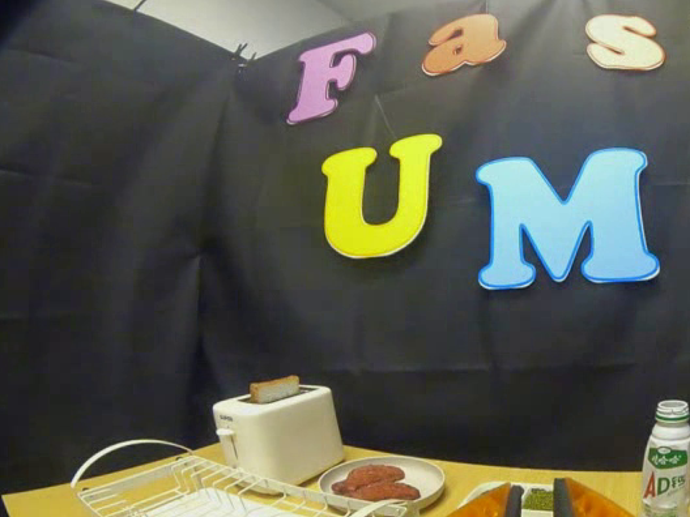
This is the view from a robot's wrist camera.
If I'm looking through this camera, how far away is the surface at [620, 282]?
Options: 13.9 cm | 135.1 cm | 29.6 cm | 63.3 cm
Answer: 63.3 cm
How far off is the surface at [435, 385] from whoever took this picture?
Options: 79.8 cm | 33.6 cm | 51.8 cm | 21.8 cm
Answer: 79.8 cm
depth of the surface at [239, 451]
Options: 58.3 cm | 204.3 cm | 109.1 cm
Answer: 58.3 cm
